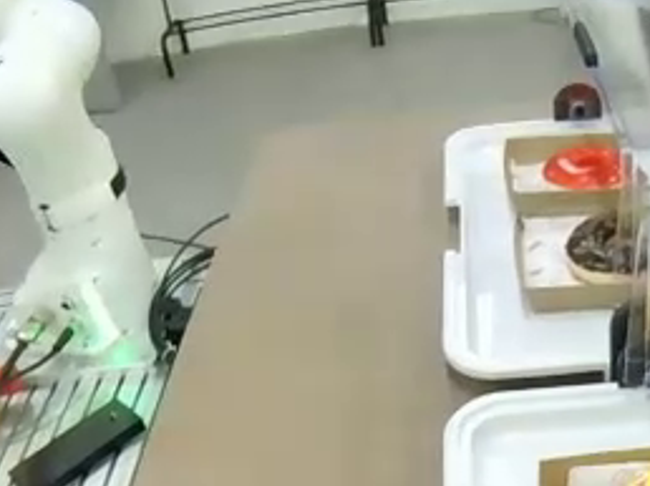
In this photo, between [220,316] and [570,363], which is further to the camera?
[220,316]

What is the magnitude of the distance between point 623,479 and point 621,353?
0.347 feet

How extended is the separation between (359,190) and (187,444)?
0.41 metres

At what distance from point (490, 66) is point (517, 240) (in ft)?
10.37

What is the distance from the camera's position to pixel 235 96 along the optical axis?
4.04m

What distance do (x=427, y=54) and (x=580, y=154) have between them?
331.0 centimetres

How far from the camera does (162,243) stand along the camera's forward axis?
51.05 inches

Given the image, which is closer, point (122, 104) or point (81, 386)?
point (81, 386)

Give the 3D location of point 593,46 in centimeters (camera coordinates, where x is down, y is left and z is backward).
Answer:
(-16.7, -21.4, -72.1)

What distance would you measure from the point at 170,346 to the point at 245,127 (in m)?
2.71

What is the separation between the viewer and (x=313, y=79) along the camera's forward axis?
159.51 inches

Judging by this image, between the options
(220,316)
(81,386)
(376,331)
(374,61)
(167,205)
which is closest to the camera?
(376,331)

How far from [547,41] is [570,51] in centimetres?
18.8

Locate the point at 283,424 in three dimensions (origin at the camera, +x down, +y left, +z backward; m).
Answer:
(0.140, 0.034, -0.702)

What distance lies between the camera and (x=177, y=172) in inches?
135.06

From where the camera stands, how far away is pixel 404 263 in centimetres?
87.1

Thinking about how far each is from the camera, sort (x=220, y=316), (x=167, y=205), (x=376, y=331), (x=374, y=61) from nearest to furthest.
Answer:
(x=376, y=331), (x=220, y=316), (x=167, y=205), (x=374, y=61)

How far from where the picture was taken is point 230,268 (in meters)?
0.93

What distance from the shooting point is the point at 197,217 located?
3064 mm

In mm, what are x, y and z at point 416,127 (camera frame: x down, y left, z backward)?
(-147, -113, -1145)

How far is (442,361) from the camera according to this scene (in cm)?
72.8

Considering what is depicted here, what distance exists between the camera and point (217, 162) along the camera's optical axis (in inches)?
136.03

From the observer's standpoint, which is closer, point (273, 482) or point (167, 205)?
point (273, 482)
